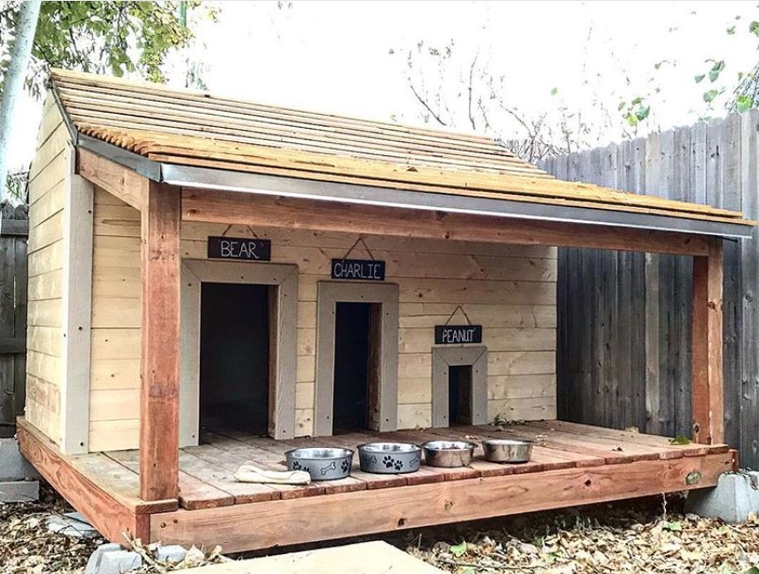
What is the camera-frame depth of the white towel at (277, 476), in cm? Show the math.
Opposite edges: (234, 473), (310, 478)
True size parallel to the image plane ≈ 37.4 cm
Apparent size = √((310 − 234)² + (478 − 473)²) = 76 px
Focal length ≈ 840 px
Depth = focal length × true size ÷ apparent size = 840 × 37.4 ÷ 76 = 413.4 cm
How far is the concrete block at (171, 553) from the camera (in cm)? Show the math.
Opposite edges: (155, 553), (186, 553)
True size parallel to the image plane ≈ 13.2 cm
Apparent size = 186 − 155 = 31 px
Depth = focal length × true size ÷ apparent size = 840 × 13.2 ÷ 31 = 357.7 cm
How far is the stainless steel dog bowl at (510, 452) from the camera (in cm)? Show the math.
Opposite edges: (483, 450), (532, 451)
True size parallel to the image plane ≈ 28.6 cm
Apparent size = √((532 − 483)² + (451 − 450)²) = 49 px
Depth = focal length × true size ÷ apparent size = 840 × 28.6 ÷ 49 = 490.3 cm
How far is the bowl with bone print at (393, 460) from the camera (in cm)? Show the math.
Opposite edges: (358, 458), (421, 458)
True size parallel to the image plane ≈ 33.8 cm
Apparent size = 421 − 358 = 63 px
Depth = focal length × true size ÷ apparent size = 840 × 33.8 ÷ 63 = 450.7 cm
